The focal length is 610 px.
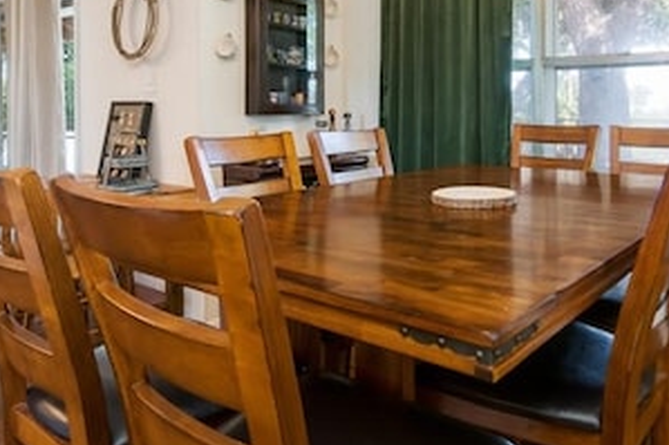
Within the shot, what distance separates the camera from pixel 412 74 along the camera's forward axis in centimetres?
337

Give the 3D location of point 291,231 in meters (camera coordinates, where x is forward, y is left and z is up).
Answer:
(1.35, 0.09, -0.01)

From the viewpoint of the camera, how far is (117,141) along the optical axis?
140 inches

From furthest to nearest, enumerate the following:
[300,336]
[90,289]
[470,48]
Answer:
[470,48] > [300,336] > [90,289]

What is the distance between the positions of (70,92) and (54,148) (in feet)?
1.41

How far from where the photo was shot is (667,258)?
0.97m

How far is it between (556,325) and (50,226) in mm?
774

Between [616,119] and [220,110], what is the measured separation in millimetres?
2064

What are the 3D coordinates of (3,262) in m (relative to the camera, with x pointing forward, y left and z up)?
(1.10, 0.55, -0.06)

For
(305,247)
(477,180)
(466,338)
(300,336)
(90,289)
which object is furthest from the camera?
(477,180)

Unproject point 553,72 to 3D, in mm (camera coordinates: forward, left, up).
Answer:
(3062, -1178, 804)

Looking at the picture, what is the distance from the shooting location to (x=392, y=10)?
11.1 ft

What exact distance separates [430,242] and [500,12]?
7.14ft

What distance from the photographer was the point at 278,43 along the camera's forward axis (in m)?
3.42

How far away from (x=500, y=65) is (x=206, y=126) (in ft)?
5.15

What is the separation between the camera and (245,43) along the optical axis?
3.29 m

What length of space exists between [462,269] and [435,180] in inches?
46.9

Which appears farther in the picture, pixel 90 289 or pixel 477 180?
pixel 477 180

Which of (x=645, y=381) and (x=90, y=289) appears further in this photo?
(x=645, y=381)

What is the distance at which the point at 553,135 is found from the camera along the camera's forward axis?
2.54 metres

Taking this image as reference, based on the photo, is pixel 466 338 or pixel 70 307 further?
pixel 70 307

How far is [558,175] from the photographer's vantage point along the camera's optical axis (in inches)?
88.7

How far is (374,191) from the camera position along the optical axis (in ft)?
6.37
